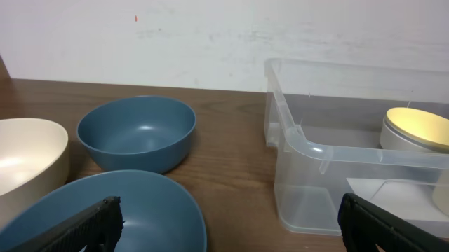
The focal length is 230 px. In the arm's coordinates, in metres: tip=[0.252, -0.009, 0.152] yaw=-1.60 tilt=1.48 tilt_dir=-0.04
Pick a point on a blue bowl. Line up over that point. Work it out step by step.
Blue bowl: pixel (135, 131)
Where the gripper would land: below the picture
Offset right in the picture: about -0.150 m
Offset up in the picture: about 0.275 m
Picture right, in the arm's axes = (cos(yaw), sin(yaw)) = (cos(-1.60), sin(-1.60)) = (-0.029, -1.000)
Picture up, in the arm's axes = (-sin(yaw), cos(yaw)) = (1.000, -0.029)
Move = offset right * picture right + offset up * picture up = -0.150 * (-0.029, -1.000) + 0.275 * (1.000, -0.029) = (0.279, 0.142) m
New position = tip + move = (0.252, -0.009) + (0.279, 0.142) = (0.531, 0.133) m
Distance to move = sqrt(0.279^2 + 0.142^2) = 0.313 m
Lined up before the move (within 0.02 m)? 0.313 >= 0.02, so no
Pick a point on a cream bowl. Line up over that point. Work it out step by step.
Cream bowl: pixel (33, 137)
Where the gripper would land: below the picture
Offset right in the picture: about -0.266 m
Offset up in the picture: about 0.201 m
Picture right, in the arm's axes = (cos(yaw), sin(yaw)) = (cos(-1.60), sin(-1.60)) = (-0.029, -1.000)
Picture up, in the arm's axes = (-sin(yaw), cos(yaw)) = (1.000, -0.029)
Move = offset right * picture right + offset up * picture up = -0.266 * (-0.029, -1.000) + 0.201 * (1.000, -0.029) = (0.209, 0.260) m
New position = tip + move = (0.252, -0.009) + (0.209, 0.260) = (0.461, 0.251) m
Distance to move = sqrt(0.209^2 + 0.260^2) = 0.334 m
Lined up before the move (within 0.02 m)? 0.334 >= 0.02, so no
